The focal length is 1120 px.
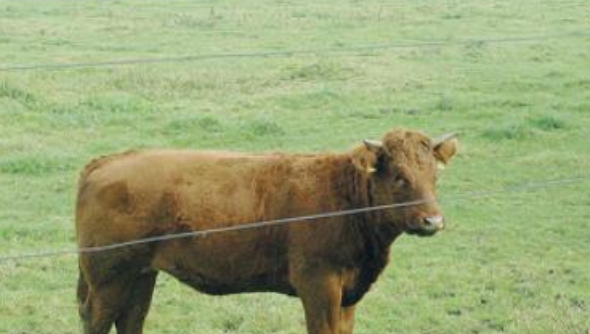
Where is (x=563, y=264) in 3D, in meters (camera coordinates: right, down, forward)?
(2.61, 0.95, 10.79)

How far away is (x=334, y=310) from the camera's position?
24.7 feet

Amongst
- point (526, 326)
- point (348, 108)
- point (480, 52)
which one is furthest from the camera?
point (480, 52)

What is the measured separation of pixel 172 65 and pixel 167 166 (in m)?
14.8

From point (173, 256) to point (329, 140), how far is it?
8.58 meters

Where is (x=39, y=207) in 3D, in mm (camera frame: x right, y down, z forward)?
(-3022, 480, 13390)

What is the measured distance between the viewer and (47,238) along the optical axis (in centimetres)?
1207

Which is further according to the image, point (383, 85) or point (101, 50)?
point (101, 50)

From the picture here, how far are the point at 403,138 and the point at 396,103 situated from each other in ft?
36.2

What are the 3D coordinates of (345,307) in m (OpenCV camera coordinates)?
(0.36, 0.99, 7.89)

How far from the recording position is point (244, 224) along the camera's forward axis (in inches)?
300

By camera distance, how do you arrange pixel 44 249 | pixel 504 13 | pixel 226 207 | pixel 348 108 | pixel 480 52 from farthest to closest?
pixel 504 13 → pixel 480 52 → pixel 348 108 → pixel 44 249 → pixel 226 207

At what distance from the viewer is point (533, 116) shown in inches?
658

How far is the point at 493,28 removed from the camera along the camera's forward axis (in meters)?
26.9

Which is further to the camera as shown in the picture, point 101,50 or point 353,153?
point 101,50

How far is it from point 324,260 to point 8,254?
5002mm

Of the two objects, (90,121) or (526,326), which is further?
(90,121)

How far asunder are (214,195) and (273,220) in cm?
45

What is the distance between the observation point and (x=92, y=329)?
7.91m

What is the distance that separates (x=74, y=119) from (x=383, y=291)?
8725 mm

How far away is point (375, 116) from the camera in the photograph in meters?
17.7

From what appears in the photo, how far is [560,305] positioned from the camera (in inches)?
375

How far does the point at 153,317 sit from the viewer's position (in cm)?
979
